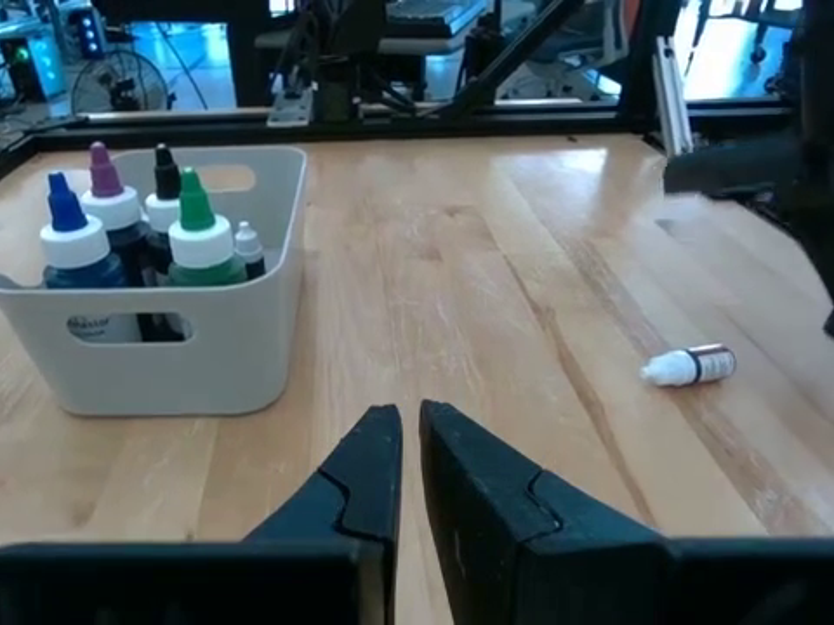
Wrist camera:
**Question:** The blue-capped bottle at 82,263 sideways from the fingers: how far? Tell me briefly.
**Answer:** Close to 13.1 cm left.

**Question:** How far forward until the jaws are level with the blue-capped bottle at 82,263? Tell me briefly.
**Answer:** The blue-capped bottle at 82,263 is 14.7 cm ahead.

